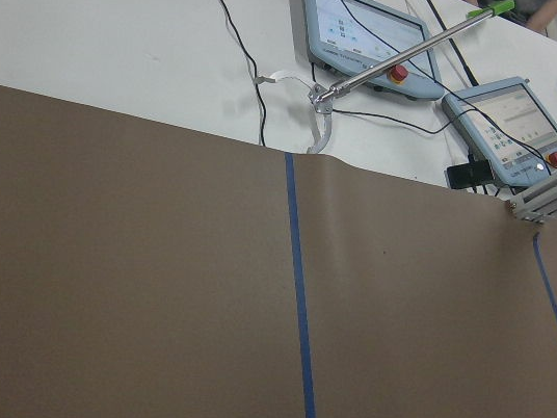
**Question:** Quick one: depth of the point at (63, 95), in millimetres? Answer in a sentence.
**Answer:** Measured from the camera, the point at (63, 95) is 601 millimetres away.

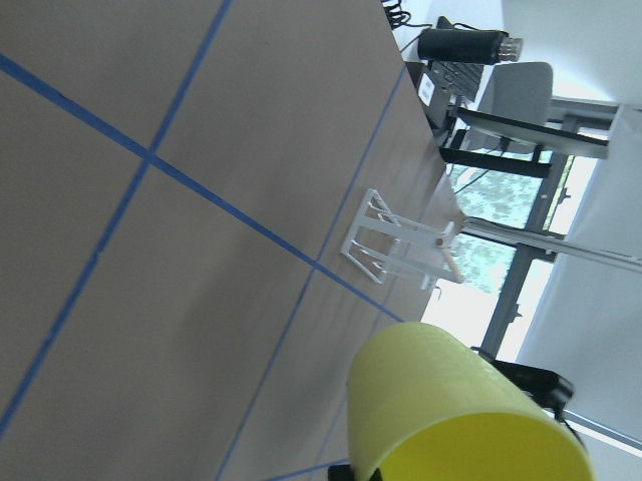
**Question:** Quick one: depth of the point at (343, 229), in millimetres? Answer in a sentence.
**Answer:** Measured from the camera, the point at (343, 229) is 936 millimetres away.

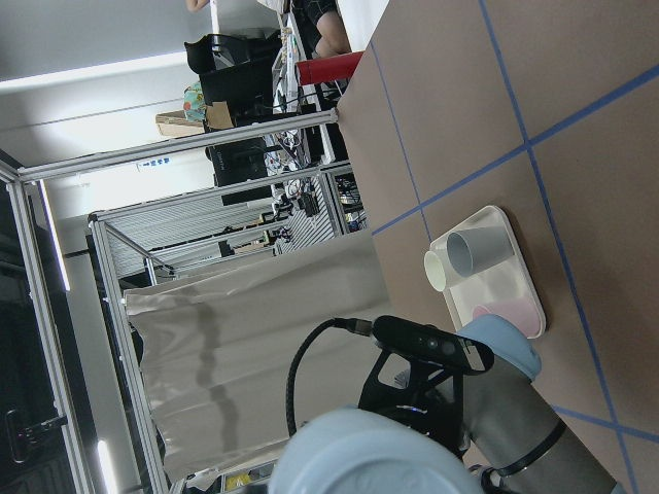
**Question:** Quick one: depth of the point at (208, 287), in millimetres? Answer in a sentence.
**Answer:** Measured from the camera, the point at (208, 287) is 1862 millimetres away.

